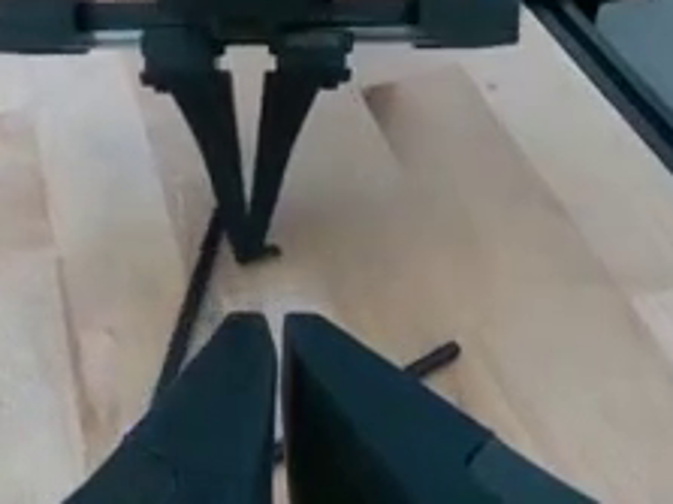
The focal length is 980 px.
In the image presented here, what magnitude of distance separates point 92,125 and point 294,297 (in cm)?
13.4

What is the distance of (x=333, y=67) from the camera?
326 mm

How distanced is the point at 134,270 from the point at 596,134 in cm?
18.9

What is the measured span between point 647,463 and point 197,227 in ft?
0.567

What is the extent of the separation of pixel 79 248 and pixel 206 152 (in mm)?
69

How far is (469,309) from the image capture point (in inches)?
13.67

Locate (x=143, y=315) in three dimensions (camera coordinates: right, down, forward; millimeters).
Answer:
(-70, 23, 348)

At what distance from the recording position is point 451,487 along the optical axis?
0.226 ft

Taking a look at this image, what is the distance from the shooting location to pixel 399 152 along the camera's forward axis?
401 mm

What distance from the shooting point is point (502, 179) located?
38.8 cm

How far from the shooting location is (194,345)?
34.0 centimetres

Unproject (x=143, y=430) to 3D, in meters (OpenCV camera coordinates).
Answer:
(-0.015, 0.014, 0.076)

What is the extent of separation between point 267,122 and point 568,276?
11.7 centimetres

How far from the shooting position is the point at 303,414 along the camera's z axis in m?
0.090

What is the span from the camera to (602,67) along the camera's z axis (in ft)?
1.418

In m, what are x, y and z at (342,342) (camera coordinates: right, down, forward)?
(0.000, 0.009, 0.098)

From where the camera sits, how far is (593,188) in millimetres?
385

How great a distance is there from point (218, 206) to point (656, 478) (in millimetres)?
163
